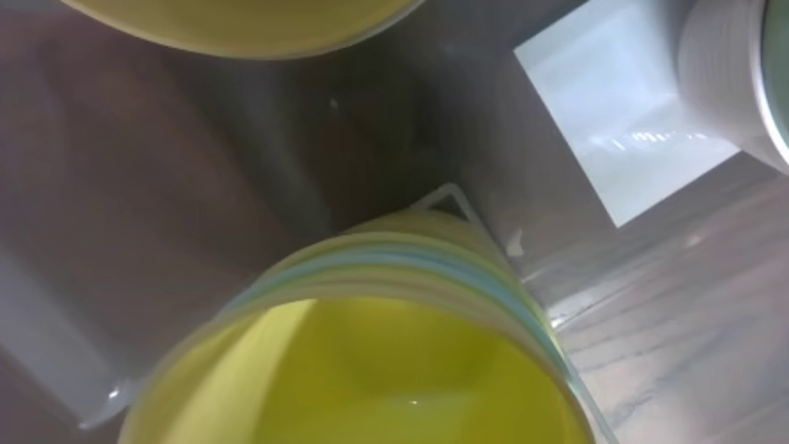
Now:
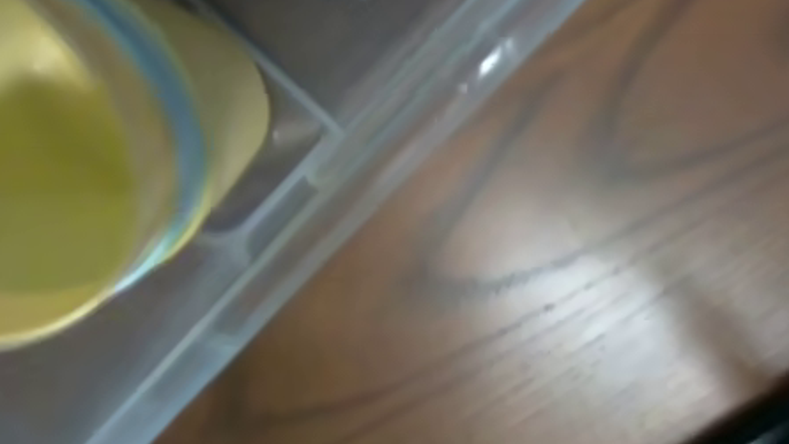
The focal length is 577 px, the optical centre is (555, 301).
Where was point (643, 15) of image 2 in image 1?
out of view
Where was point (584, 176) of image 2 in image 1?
[749, 405]
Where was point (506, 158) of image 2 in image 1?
[686, 379]
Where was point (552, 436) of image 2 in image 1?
out of view
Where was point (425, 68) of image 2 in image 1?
[642, 291]
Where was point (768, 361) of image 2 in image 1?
out of view
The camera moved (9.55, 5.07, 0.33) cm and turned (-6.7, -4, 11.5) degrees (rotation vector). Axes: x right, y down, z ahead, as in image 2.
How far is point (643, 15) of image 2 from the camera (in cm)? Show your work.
Match in image 1: out of view, so can't triangulate
Estimated depth: about 22.3 cm
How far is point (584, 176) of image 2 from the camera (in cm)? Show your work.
Match in image 1: (749, 405)
Lens distortion: small
Corrected for the turn = (749, 405) rotated by (6.7, 4, -11.5) degrees = (803, 293)
Shift in x = 803 - 584 = 219 px
Pixels from centre = 803 - 555 = 248 px
Depth = (focal length * move right - pixels from centre * move ahead) / shift = (577 * 9.55 - 248 * 0.33) / 219 = (5510.35 - 81.84) / 219 = 5428.51 / 219 = 24.8 cm
